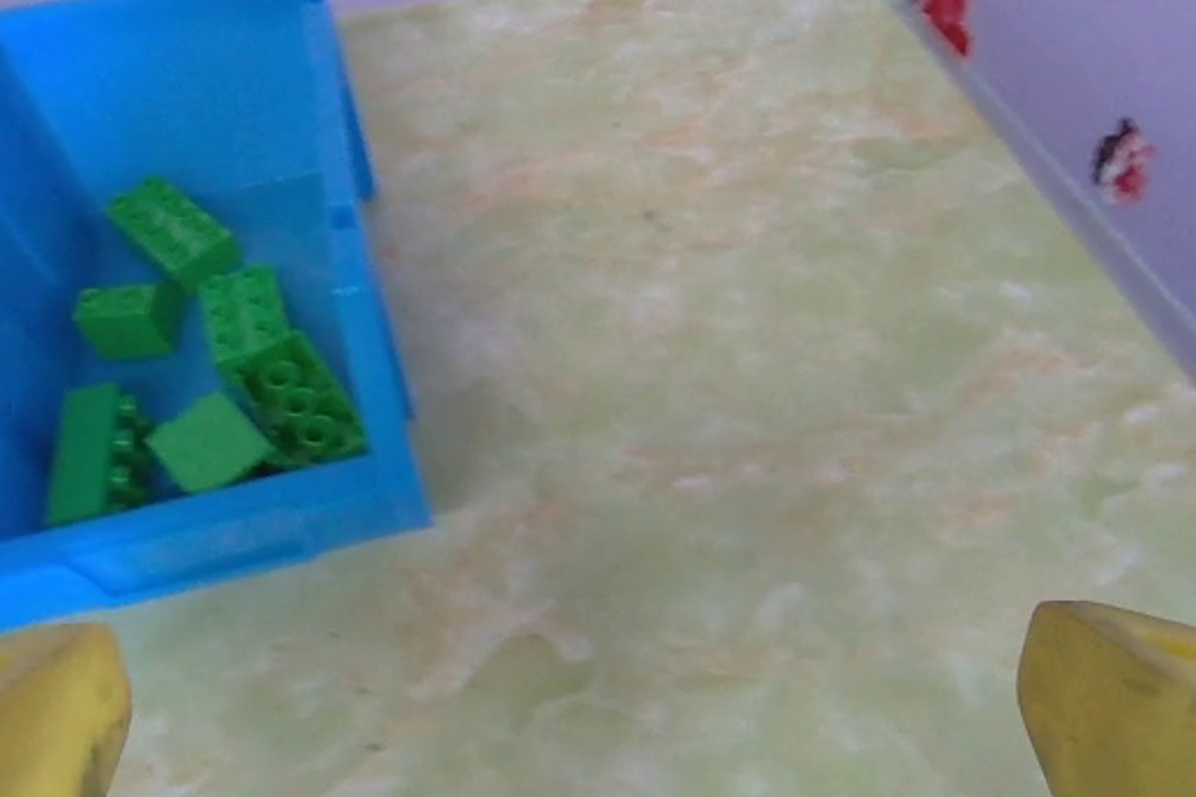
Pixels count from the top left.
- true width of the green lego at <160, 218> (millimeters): 32
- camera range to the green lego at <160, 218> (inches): 16.3
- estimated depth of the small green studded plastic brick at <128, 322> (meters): 0.372
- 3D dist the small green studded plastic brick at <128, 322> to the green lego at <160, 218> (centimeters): 6.3
